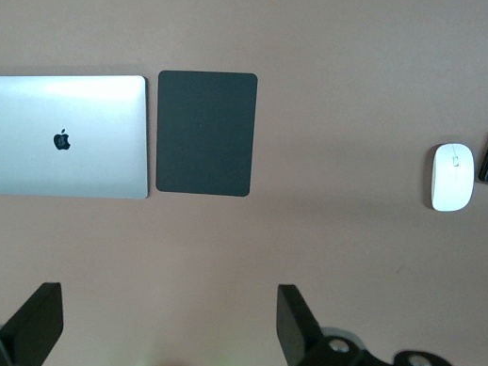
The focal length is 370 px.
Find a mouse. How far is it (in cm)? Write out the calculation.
Position in the image: (452, 178)
Opposite edges: (452, 143), (452, 211)
Size in pixels = 211 - 143 = 68 px
Physical size ≈ 11.3 cm
Distance = focal length · physical size / size in pixels = 370 · 11.3 / 68 = 61.5 cm
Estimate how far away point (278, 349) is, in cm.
68.8
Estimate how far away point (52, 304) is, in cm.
14.0
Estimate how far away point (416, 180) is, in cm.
60.7
